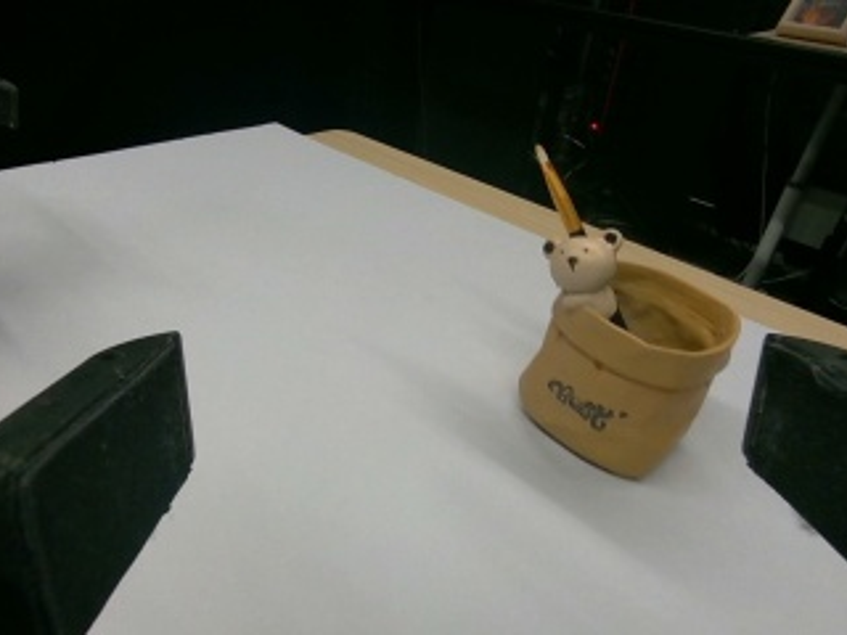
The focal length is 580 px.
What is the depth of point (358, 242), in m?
0.445
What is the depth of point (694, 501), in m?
0.261
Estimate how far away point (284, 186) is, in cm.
52.4
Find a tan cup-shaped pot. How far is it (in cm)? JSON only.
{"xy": [615, 382], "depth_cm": 24.4}
